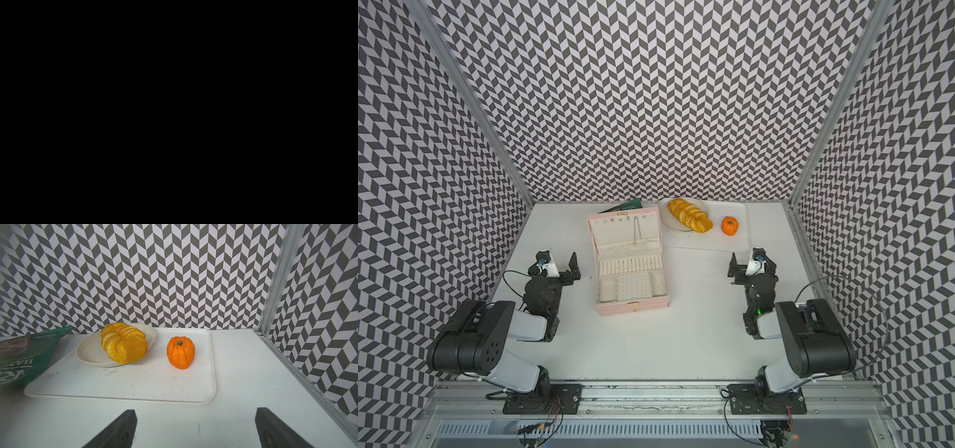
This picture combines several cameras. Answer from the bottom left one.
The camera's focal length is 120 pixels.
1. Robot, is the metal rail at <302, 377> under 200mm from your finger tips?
No.
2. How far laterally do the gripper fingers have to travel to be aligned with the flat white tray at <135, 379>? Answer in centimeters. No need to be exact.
Just about 12cm to the left.
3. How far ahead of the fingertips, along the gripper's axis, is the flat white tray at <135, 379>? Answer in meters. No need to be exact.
Still 0.15m.
